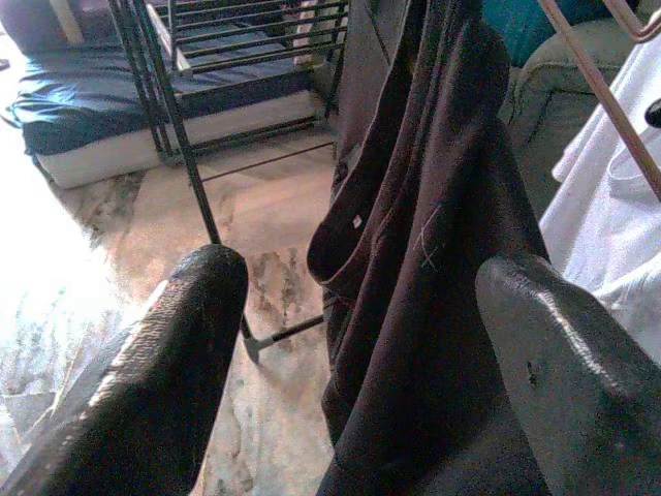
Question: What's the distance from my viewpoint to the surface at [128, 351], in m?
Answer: 0.059 m

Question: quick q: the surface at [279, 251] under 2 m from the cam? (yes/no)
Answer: yes

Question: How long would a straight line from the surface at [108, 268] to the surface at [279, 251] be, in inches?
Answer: 16.7 in

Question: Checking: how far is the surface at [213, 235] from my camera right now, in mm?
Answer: 748 mm

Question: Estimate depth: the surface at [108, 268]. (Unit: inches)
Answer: 41.2 in

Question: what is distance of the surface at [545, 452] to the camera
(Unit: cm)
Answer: 7.0 cm

